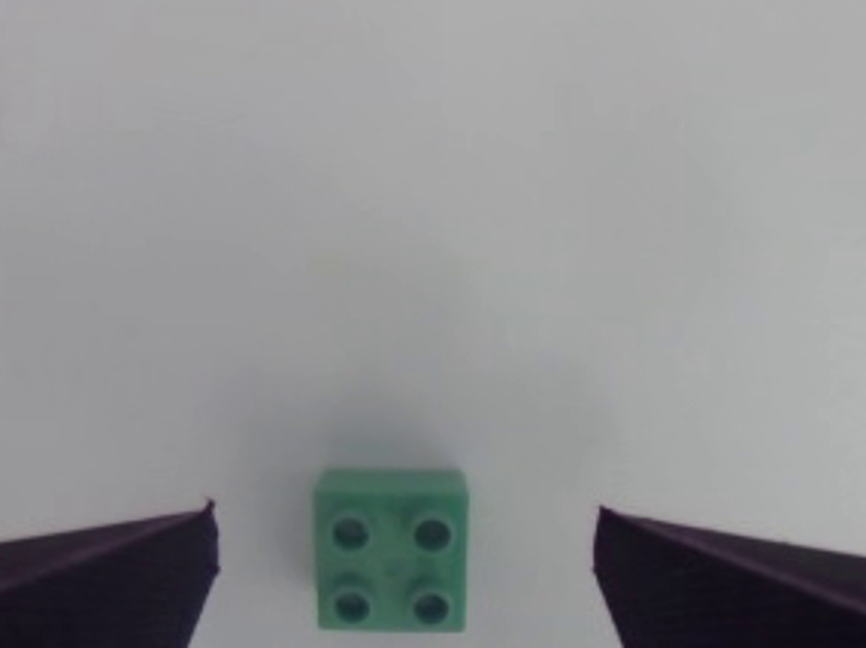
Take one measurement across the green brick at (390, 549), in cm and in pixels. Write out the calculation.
Real size: about 3.1 cm
Edges: (313, 549), (464, 549)
Size in the image = 464 - 313 = 151 px
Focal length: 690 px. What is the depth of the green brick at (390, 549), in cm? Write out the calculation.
Depth = focal length * real size / size in the image = 690 * 3.1 / 151 = 14.2 cm
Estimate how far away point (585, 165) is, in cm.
14.8
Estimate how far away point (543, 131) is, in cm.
14.7
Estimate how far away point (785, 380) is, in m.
0.15
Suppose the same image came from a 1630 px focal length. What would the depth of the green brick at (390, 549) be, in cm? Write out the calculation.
Depth = focal length * real size / size in the image = 1630 * 3.1 / 151 = 33.5 cm
